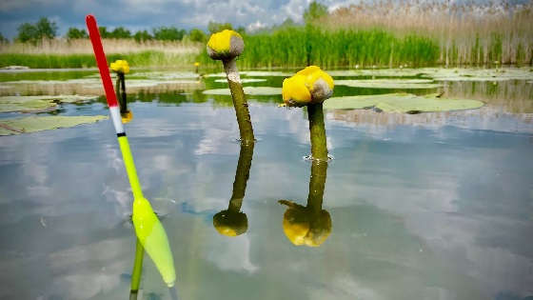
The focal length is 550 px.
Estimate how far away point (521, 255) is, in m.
0.332
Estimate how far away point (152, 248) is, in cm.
33.2
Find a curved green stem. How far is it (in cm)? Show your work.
Position in the image: (239, 102)
Opposite edges: (229, 59), (249, 143)
Size in pixels = sqrt((249 - 229)**2 + (143 - 59)**2) = 86 px
Real size ~ 8.7 cm
Depth = focal length * real size / size in pixels = 550 * 8.7 / 86 = 55.6 cm
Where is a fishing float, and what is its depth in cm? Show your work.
Position in the image: (141, 205)
Opposite edges: (88, 14), (173, 296)
Size in pixels = sqrt((173 - 88)**2 + (296 - 14)**2) = 295 px
Real size ~ 17.8 cm
Depth = focal length * real size / size in pixels = 550 * 17.8 / 295 = 33.2 cm
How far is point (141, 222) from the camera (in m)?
0.335
